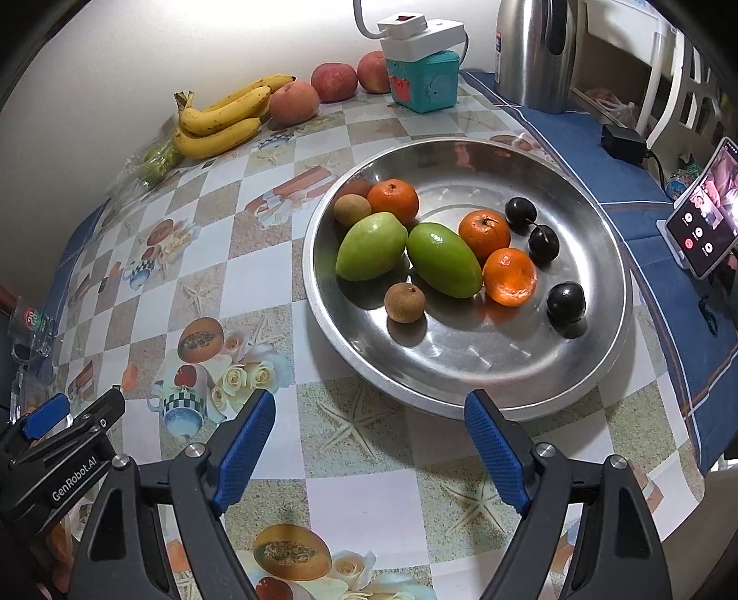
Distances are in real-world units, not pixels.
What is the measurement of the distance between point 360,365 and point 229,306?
137mm

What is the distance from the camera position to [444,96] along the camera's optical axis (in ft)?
0.917

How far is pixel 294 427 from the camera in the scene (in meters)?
0.167

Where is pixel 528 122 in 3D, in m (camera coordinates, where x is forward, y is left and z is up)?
(0.269, -0.219, 0.264)

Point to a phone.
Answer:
[704,226]

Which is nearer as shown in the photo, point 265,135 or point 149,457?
point 149,457

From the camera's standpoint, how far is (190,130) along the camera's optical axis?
1.020ft

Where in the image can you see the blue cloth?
(637,203)

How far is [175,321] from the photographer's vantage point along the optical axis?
220 millimetres

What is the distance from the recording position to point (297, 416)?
17.0 centimetres

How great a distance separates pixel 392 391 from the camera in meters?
0.136

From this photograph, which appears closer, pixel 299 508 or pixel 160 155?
pixel 299 508

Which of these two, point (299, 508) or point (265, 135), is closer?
point (299, 508)

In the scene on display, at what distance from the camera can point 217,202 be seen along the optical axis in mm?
279

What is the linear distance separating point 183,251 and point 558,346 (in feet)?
1.173

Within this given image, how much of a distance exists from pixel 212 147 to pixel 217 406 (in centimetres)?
37.7

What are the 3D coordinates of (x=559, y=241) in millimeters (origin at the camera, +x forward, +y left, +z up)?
(188, -157, 63)

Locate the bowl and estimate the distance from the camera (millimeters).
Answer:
[466, 383], 158 millimeters

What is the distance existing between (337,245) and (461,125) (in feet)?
0.783

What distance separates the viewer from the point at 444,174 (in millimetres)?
227
